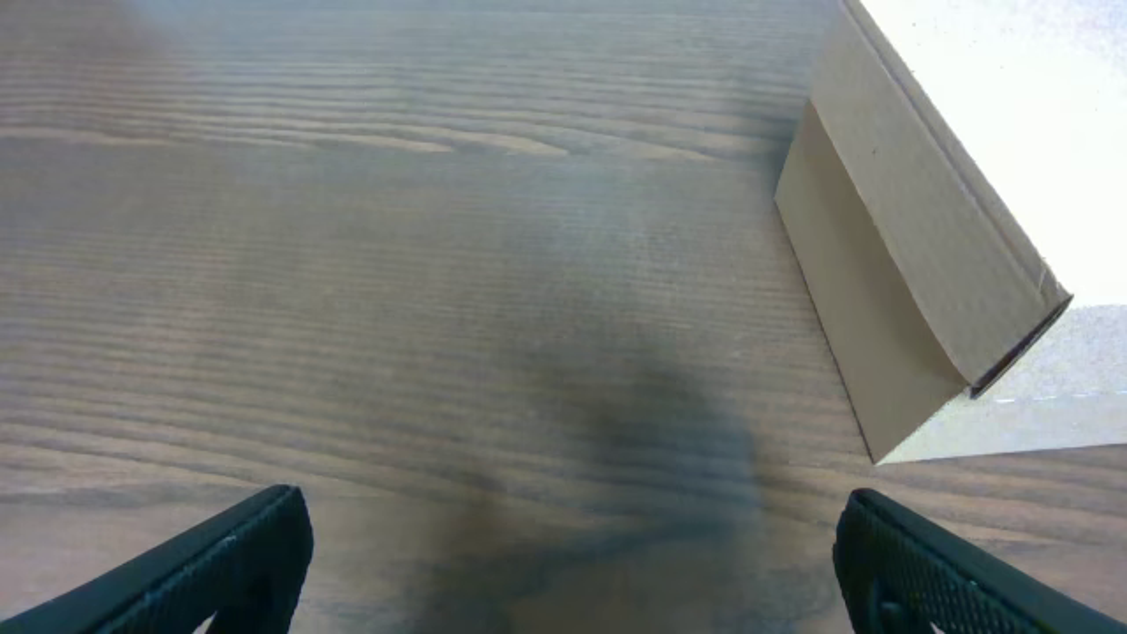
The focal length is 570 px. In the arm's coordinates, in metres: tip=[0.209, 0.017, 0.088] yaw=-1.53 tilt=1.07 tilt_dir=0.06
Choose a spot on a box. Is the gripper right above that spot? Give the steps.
Box: pixel (953, 192)
Going straight down, the gripper lands at: (571, 612)
Gap right in the image: about 0.097 m
Gap up in the image: about 0.082 m
Image right, in the arm's axes = (cos(yaw), sin(yaw)) = (cos(-1.53), sin(-1.53)) = (0.041, -0.999)
Image up, in the arm's axes = (-sin(yaw), cos(yaw)) = (0.999, 0.041)
Move = gap right * image right + gap up * image up = 0.097 * (0.041, -0.999) + 0.082 * (0.999, 0.041) = (0.086, -0.094) m
New position = tip + move = (0.209, 0.017) + (0.086, -0.094) = (0.295, -0.077) m
Distance to move = sqrt(0.086^2 + (-0.094)^2) = 0.127 m
Lined up (within 0.02 m)? 0.127 >= 0.02, so no
